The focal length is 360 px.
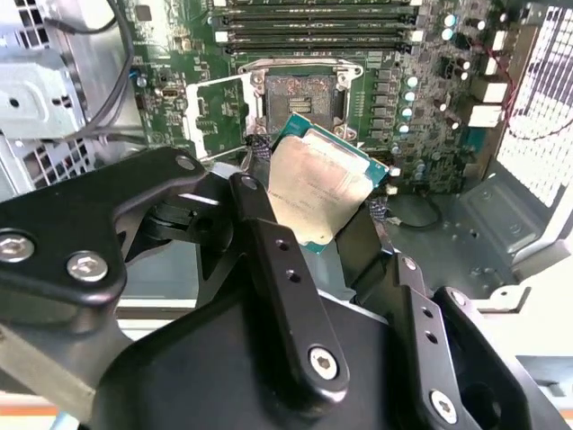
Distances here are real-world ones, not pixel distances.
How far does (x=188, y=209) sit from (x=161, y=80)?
0.24m

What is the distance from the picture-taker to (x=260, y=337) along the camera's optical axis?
69 mm

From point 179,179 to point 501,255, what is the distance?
0.23 metres

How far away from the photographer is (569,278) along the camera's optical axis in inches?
8.80

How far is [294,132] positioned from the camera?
136mm

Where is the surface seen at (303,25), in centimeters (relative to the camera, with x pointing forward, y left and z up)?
(27.2, -1.3, 14.5)

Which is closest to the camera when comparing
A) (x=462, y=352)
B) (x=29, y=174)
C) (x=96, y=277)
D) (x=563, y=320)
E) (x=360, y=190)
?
(x=96, y=277)

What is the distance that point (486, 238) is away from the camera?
265 millimetres

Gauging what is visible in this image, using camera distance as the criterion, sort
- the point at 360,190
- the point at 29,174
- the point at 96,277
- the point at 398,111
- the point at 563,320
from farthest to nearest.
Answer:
the point at 398,111 > the point at 29,174 > the point at 563,320 > the point at 360,190 > the point at 96,277

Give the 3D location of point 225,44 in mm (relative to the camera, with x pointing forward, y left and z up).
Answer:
(278, 48, 134)

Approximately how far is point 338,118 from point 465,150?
0.12 meters

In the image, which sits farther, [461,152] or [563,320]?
[461,152]

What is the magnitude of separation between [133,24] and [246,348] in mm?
295

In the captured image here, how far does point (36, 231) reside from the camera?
6.2 centimetres

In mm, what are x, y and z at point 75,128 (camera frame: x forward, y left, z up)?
(238, 143, 59)

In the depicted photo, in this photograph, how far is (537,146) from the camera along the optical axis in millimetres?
247

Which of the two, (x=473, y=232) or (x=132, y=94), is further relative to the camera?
(x=132, y=94)

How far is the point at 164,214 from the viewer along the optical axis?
99 mm

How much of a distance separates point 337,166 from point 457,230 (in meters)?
0.21

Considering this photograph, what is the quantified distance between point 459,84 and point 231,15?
193mm

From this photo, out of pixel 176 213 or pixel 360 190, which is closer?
pixel 176 213

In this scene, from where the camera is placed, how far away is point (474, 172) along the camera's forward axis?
1.040ft

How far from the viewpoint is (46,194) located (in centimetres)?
6.9
